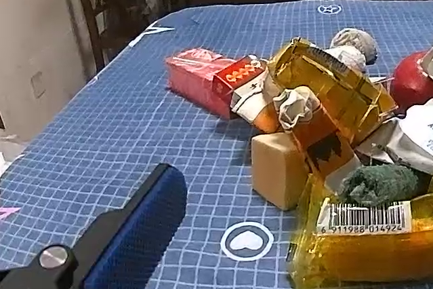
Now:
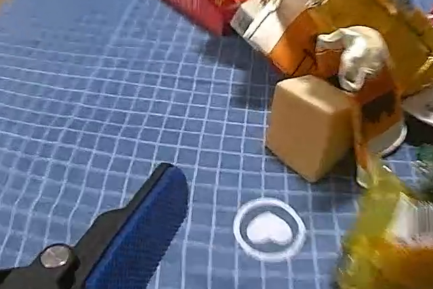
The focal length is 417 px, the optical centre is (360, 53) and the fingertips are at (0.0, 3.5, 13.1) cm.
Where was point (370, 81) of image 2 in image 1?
[306, 123]
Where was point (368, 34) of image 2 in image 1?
[302, 90]
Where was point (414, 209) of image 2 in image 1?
[336, 209]
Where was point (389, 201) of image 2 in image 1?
[319, 206]
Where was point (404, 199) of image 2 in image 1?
[328, 202]
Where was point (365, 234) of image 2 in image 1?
[304, 232]
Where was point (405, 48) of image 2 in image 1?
[346, 100]
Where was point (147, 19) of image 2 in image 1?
[172, 112]
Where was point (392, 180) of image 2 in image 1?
[323, 192]
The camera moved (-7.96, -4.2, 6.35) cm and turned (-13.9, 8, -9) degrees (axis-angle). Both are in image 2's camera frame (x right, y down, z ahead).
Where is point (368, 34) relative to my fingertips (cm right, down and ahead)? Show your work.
Match in image 1: (302, 90)
Lens distortion: small
Without the rotation = (302, 90) rotated by (13.9, -8, 9) degrees = (243, -27)
Shift in x = 243 − 368 = -125 px
Pixels from centre = 243 − 360 = -117 px
Depth = (focal length × move right − pixels from centre × move ahead) / shift = (417 × (-7.96) − (-117) × 6.35) / (-125) = (-3319.32 − (-742.95)) / (-125) = -2576.37 / (-125) = 20.6 cm
Right of the camera = (x − centre x) × depth / focal length = (368 − 360) × 20.6 / 417 = 0.4 cm
Down from the camera = (y − centre y) × depth / focal length = (34 − 53) × 20.6 / 417 = -0.9 cm
From the fingertips = (right, down, depth) − fingertips = (0.4, -0.9, 20.6) − (0.0, 3.5, 13.1) = (0.4, -4.4, 7.5) cm
Between the fingers? no
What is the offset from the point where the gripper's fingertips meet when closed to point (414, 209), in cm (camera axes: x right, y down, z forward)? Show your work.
Match in image 1: (336, 209)
Lens distortion: large, but it mostly cancels out here
Without the rotation = (336, 209) rotated by (13.9, -8, 9) degrees = (264, 94)
Shift in x = 264 − 414 = -150 px
Pixels from centre = 264 − 360 = -96 px
Depth = (focal length × move right − pixels from centre × move ahead) / shift = (417 × (-7.96) − (-96) × 6.35) / (-150) = (-3319.32 − (-609.6)) / (-150) = -2709.72 / (-150) = 18.1 cm
Right of the camera ≈ 2.5 cm
Down from the camera ≈ 7.2 cm
From the fingertips = (right, down, depth) − fingertips = (2.5, 7.2, 18.1) − (0.0, 3.5, 13.1) = (2.5, 3.7, 5.0) cm
Between the fingers? no
